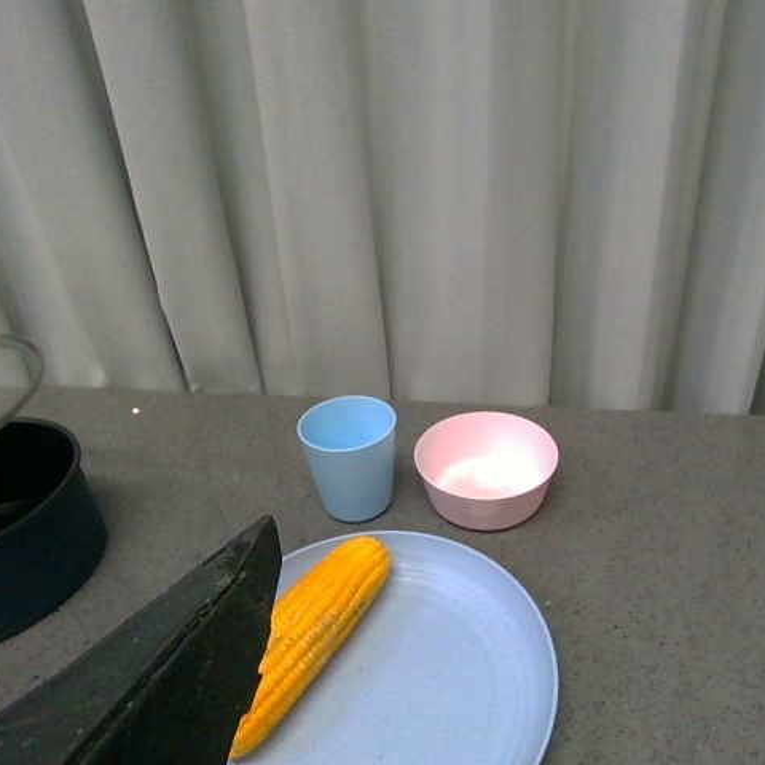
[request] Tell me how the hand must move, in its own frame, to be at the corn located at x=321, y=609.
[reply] left by 0.104 metres, down by 0.243 metres, forward by 0.194 metres
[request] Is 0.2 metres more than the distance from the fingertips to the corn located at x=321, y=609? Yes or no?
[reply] no
